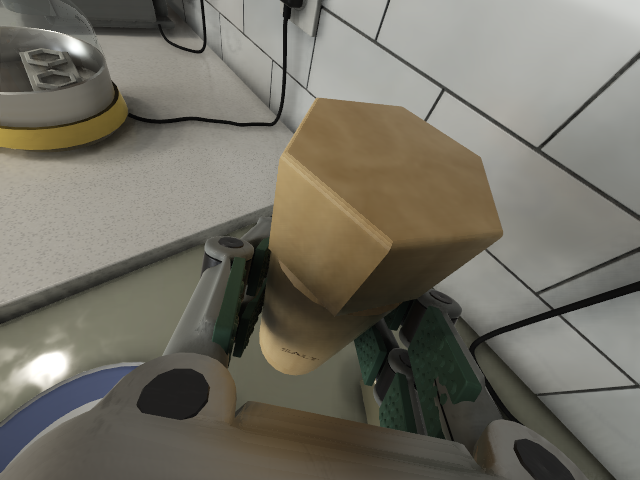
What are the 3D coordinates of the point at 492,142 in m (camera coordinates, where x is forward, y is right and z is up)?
(0.240, 0.166, 0.094)

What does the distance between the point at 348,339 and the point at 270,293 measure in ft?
0.114

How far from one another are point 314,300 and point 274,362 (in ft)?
0.336

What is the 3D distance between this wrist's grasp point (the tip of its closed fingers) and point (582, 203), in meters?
0.240

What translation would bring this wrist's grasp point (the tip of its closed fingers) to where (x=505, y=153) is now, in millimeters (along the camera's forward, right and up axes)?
(109, 175, 107)

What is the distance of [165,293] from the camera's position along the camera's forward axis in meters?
0.282

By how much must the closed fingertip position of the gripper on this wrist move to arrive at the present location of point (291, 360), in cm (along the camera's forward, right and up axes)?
(0.3, -1.4, -3.8)

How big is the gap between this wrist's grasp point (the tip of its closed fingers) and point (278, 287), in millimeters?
46

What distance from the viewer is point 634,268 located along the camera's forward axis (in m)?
0.200

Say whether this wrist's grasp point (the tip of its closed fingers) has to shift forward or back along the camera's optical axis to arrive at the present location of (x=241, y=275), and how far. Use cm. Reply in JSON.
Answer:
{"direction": "back", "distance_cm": 5.8}

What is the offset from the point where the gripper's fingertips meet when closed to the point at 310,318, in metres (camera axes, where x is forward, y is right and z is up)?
(-0.046, -0.003, 0.000)

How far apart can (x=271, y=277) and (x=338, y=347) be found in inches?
1.72

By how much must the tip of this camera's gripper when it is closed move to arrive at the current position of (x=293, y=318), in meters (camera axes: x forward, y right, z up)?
(-0.039, -0.009, -0.003)

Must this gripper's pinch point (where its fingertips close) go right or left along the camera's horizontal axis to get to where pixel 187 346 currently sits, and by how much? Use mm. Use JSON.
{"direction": "left", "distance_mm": 25}

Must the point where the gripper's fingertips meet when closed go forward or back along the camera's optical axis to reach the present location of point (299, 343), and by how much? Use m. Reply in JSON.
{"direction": "back", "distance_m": 0.023}

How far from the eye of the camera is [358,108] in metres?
0.067

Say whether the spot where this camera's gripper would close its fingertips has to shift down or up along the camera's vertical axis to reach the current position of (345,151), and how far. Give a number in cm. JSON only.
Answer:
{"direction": "up", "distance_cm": 4.4}

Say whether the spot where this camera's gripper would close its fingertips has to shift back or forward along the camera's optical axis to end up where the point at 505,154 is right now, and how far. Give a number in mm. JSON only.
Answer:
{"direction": "forward", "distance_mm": 109}

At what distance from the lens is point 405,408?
8.0 cm

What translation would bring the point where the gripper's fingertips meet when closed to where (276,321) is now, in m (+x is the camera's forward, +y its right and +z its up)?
(-0.023, -0.018, -0.009)
